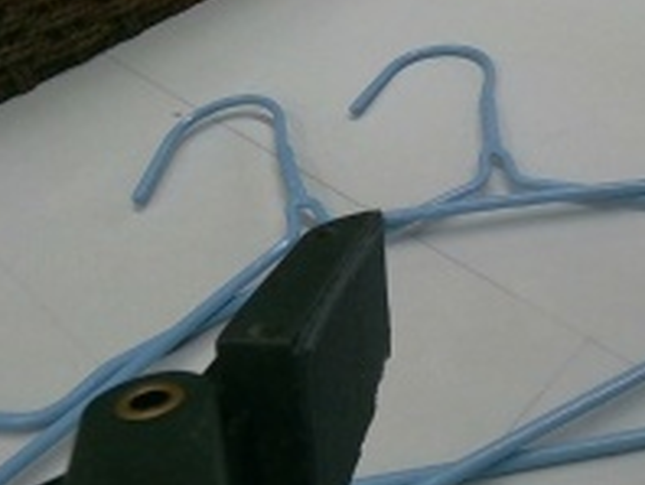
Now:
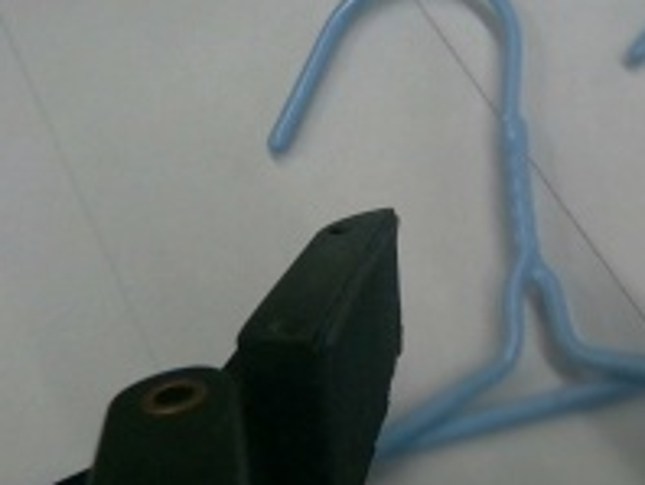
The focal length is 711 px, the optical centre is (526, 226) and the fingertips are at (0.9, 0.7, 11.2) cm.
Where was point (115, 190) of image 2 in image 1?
[26, 253]
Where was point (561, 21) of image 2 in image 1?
[310, 108]
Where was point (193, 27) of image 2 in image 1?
[76, 167]
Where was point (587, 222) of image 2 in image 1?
[337, 183]
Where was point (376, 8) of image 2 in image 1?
[197, 130]
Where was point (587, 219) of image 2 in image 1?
[337, 182]
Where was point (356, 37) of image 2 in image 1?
[187, 145]
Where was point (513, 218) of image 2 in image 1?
[290, 186]
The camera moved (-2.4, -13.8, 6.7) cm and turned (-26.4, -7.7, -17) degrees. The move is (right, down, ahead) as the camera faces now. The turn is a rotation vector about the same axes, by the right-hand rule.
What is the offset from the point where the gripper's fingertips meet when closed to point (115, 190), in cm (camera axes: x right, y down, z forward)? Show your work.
Match in image 1: (26, 253)
Lens distortion: small
Corrected for the turn = (26, 253) rotated by (26.4, 7.7, 17) degrees = (164, -227)
Shift in y = -227 - 190 = -417 px
Pixels from centre = -227 - 226 = -453 px
Depth = (focal length × move down - pixels from centre × move ahead) / shift = (711 × (-13.8) - (-453) × 6.7) / (-417) = (-9811.8 - (-3035.1)) / (-417) = -6776.7 / (-417) = 16.3 cm
Right of the camera = (x - centre x) × depth / focal length = (115 - 526) × 16.3 / 711 = -9.4 cm
Down from the camera = (y - centre y) × depth / focal length = (190 - 226) × 16.3 / 711 = -0.8 cm
From the fingertips = (right, down, depth) - fingertips = (-9.4, -0.8, 16.3) - (0.9, 0.7, 11.2) = (-10.3, -1.5, 5.1) cm
Between the fingers? no
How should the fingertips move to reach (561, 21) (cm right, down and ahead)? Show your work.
Match in image 1: (310, 108)
Lens distortion: small
Corrected for the turn = (310, 108) rotated by (26.4, 7.7, 17) degrees = (481, -333)
Shift in y = -333 - 21 = -354 px
Pixels from centre = -333 - 226 = -559 px
Depth = (focal length × move down - pixels from centre × move ahead) / shift = (711 × (-13.8) - (-559) × 6.7) / (-354) = (-9811.8 - (-3745.3)) / (-354) = -6066.5 / (-354) = 17.1 cm
Right of the camera = (x - centre x) × depth / focal length = (561 - 526) × 17.1 / 711 = 0.8 cm
Down from the camera = (y - centre y) × depth / focal length = (21 - 226) × 17.1 / 711 = -4.9 cm
From the fingertips = (right, down, depth) - fingertips = (0.8, -4.9, 17.1) - (0.9, 0.7, 11.2) = (-0.1, -5.6, 5.9) cm
Between the fingers? no
